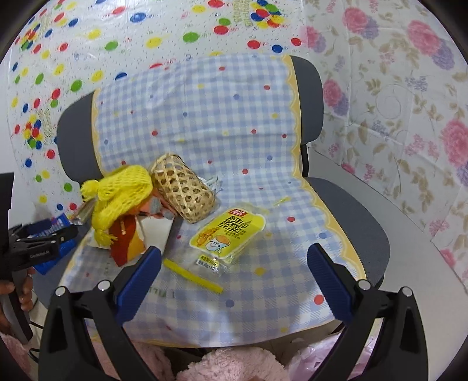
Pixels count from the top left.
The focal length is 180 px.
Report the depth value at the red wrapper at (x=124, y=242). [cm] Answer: 27.3 cm
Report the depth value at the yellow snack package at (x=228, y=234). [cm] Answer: 26.6 cm
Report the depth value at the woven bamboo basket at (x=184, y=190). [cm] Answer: 31.6 cm
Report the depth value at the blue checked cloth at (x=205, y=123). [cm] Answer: 41.2 cm
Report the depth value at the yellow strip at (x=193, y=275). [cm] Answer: 23.2 cm
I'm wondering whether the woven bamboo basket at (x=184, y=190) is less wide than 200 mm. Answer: yes
